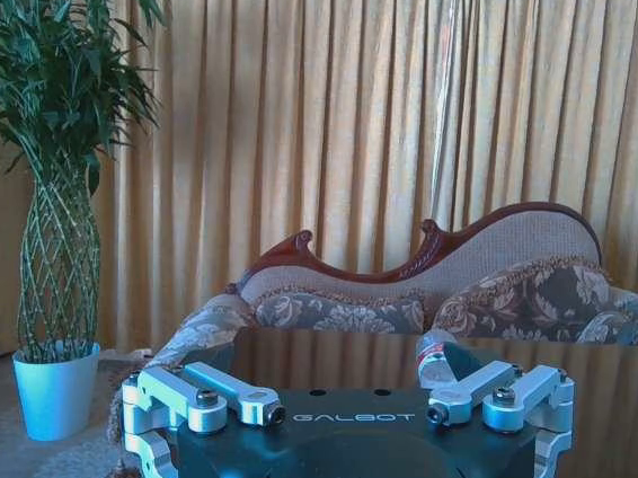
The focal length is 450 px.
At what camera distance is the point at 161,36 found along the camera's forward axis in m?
2.409

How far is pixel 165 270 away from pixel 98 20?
1281mm

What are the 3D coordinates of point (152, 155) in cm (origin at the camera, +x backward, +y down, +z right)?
(-247.1, -46.7, -92.7)

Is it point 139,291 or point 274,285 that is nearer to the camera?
point 274,285

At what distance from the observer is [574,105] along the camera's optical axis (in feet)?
8.269

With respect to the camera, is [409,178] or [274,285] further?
[409,178]

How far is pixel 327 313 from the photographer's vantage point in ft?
5.712

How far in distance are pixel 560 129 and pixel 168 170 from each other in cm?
224.0

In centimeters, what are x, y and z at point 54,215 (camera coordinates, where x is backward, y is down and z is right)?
(-176.1, -9.2, -105.8)

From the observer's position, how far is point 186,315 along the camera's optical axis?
2547 mm

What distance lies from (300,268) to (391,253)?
0.762 m

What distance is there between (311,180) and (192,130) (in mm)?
719

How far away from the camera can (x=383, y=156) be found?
8.201ft

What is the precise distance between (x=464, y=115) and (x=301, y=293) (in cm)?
146.6

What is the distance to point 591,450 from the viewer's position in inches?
18.77

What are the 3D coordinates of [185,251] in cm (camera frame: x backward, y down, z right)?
(-254.8, 7.6, -76.9)

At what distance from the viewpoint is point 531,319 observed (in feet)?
5.681

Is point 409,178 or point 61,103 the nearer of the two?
point 61,103

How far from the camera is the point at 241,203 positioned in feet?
8.290

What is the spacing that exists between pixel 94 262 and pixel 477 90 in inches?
85.31

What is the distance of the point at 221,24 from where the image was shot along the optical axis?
241.1 cm
